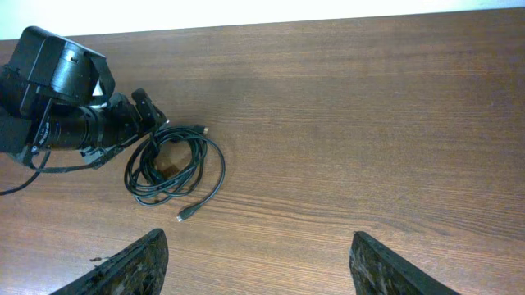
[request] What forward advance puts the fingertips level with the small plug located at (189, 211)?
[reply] roughly 12 inches
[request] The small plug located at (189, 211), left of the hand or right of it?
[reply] left
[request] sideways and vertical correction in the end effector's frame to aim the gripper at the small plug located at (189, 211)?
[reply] 5 inches left, 9 inches down
